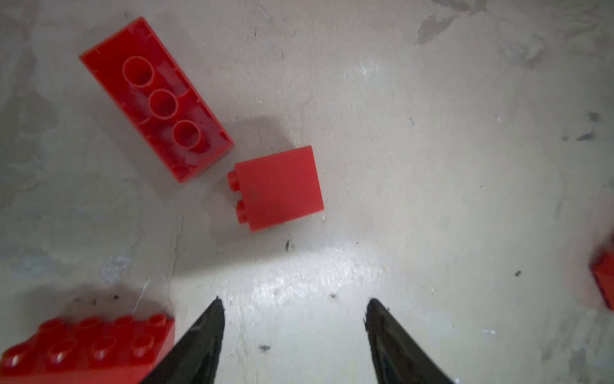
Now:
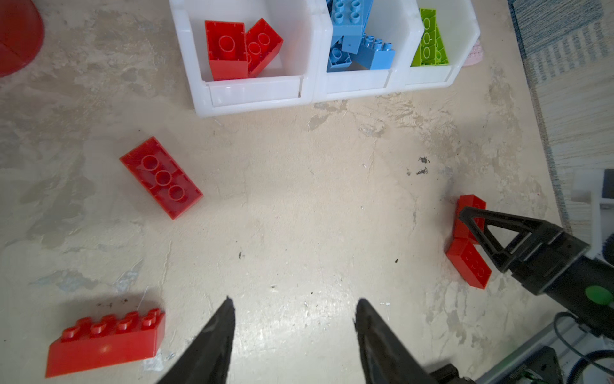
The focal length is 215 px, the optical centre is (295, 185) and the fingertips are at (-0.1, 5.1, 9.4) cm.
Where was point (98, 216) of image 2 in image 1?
[65, 165]
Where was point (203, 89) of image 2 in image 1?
out of view
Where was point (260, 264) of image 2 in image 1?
[317, 261]
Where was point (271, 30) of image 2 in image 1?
out of view
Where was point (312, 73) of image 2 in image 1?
out of view
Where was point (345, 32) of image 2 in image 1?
out of view
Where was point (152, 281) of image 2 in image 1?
[154, 273]
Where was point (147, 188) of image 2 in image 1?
[136, 120]
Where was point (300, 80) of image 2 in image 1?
out of view
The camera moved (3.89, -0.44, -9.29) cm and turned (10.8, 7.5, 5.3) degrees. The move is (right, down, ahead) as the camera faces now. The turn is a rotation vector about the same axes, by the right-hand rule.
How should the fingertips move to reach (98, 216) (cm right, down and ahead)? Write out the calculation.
Same point in image 1: (65, 165)
Lens distortion: small
With the camera's turn undone = (65, 165) rotated by (-10.8, -7.5, -5.3) degrees = (-8, 233)
Disparity in x = -8 - 98 = -106 px
Pixels from centre = -8 - 295 = -303 px
Depth = (focal length * move right - pixels from centre * move ahead) / disparity = (215 * 3.89 - (-303) * (-9.29)) / (-106) = (836.35 - 2814.87) / (-106) = -1978.52 / (-106) = 18.7 cm
Right of the camera: about -17.1 cm
Down from the camera: about 2.5 cm
Offset = (right, down, depth) - fingertips = (-17.1, 2.5, 18.7) - (-0.1, 5.1, 9.4) = (-17.0, -2.6, 9.3) cm
Between the fingers? no
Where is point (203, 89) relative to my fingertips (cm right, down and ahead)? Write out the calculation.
Same point in image 1: out of view, so can't triangulate
Depth: about 18.5 cm
Right of the camera: about -7.8 cm
Down from the camera: about -7.7 cm
Offset = (right, down, depth) - fingertips = (-7.8, -7.7, 18.5) - (-0.1, 5.1, 9.4) = (-7.7, -12.8, 9.1) cm
Between the fingers? no
